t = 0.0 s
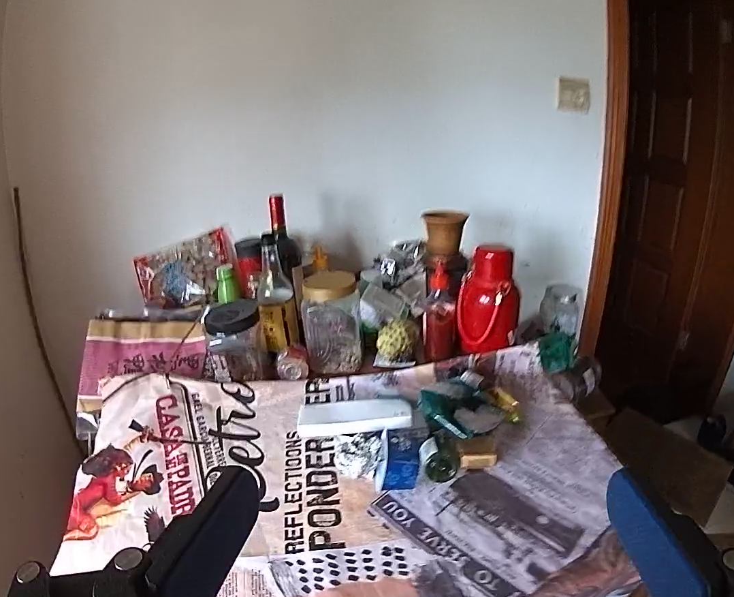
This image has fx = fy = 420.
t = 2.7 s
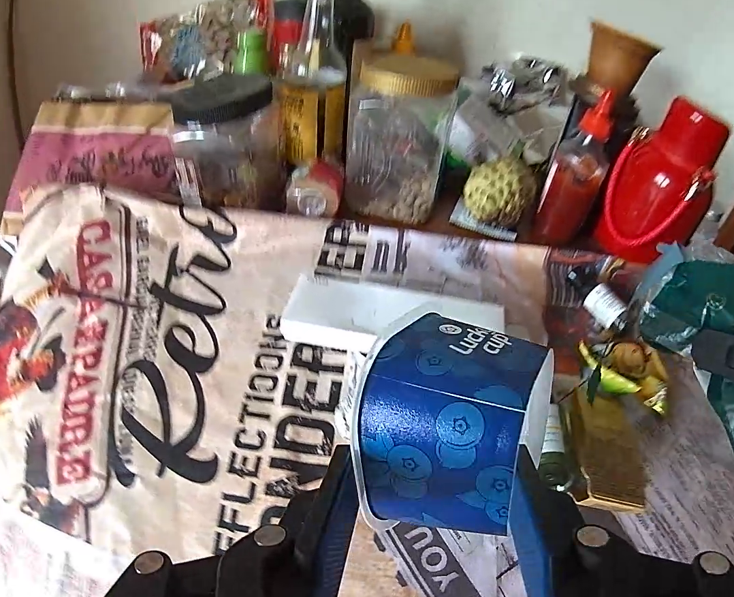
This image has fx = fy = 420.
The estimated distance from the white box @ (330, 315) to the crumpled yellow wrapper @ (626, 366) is 239 millimetres.
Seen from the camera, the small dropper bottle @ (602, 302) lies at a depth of 332 millimetres.
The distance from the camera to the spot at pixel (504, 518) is 100 millimetres.
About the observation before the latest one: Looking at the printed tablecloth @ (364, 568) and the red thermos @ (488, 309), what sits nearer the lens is the printed tablecloth.
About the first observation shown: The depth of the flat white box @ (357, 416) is 546 millimetres.
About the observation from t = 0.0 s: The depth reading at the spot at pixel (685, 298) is 1433 millimetres.
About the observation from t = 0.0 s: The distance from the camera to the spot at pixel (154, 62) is 732 millimetres.
